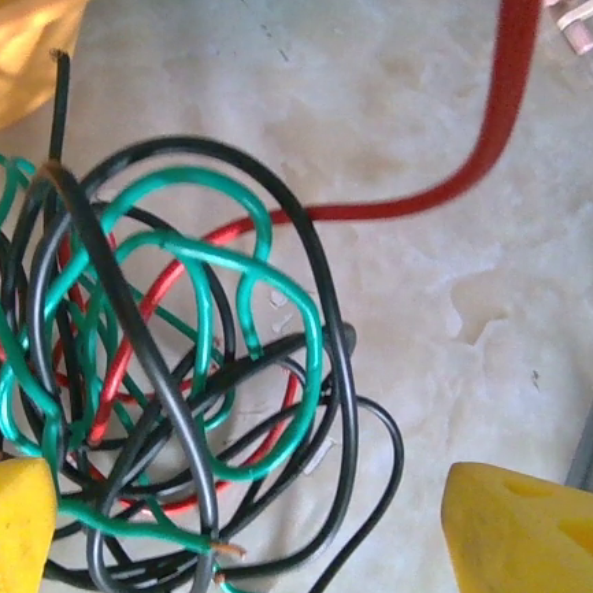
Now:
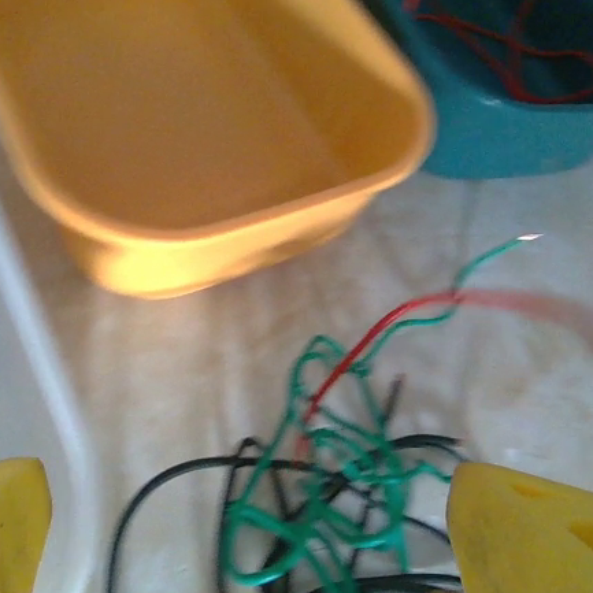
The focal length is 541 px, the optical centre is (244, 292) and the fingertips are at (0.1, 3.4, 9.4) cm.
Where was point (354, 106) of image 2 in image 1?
out of view
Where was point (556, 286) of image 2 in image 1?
[310, 103]
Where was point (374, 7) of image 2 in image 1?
out of view
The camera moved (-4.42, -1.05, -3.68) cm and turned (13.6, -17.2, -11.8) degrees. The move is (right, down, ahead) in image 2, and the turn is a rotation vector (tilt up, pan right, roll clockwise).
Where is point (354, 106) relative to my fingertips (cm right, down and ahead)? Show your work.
In image 1: out of view, so can't triangulate
Estimated depth ≈ 25.5 cm
Right of the camera = (x − centre x) × depth / focal length = (354 − 244) × 25.5 / 541 = 5.2 cm
Down from the camera = (y − centre y) × depth / focal length = (106 − 292) × 25.5 / 541 = -8.8 cm
From the fingertips = (right, down, depth) − fingertips = (5.2, -8.8, 25.5) − (0.1, 3.4, 9.4) = (5.1, -12.2, 16.1) cm
Is that point where the fingertips would close? no
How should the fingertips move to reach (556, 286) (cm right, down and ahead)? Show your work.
In image 1: (310, 103)
Lens distortion: small
Without the rotation = (310, 103) rotated by (-13.6, 17.2, 11.8) degrees = (505, 263)
Parallax in x = 505 − 556 = -51 px
Pixels from centre = 505 − 244 = 261 px
Depth = (focal length × move right − pixels from centre × move ahead) / parallax = (541 × (-4.42) − 261 × (-3.68)) / (-51) = (-2391.22 − (-960.48)) / (-51) = -1430.74 / (-51) = 28.1 cm
Right of the camera ≈ 16.5 cm
Down from the camera ≈ -0.3 cm
From the fingertips = (right, down, depth) − fingertips = (16.5, -0.3, 28.1) − (0.1, 3.4, 9.4) = (16.4, -3.7, 18.7) cm
Is that point where the fingertips would close? no
